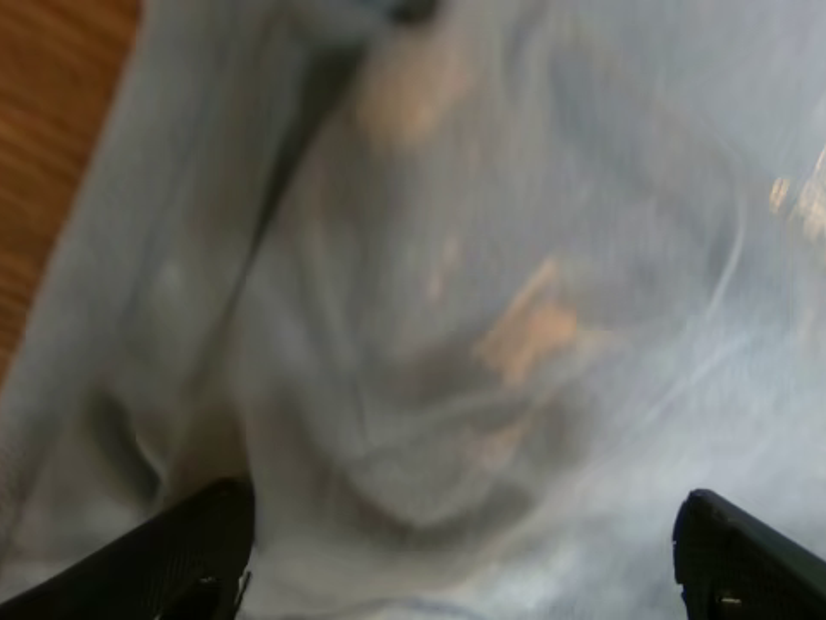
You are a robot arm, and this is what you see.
Left or right of the gripper: the cloth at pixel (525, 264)? -> From what I can see, right.
To point directly at the cloth, which way does the arm need to shift in the wrist camera view, upward or downward? -> Move up in the image.
I'd like the distance from the camera to the cloth. -> The depth is 12.2 centimetres.
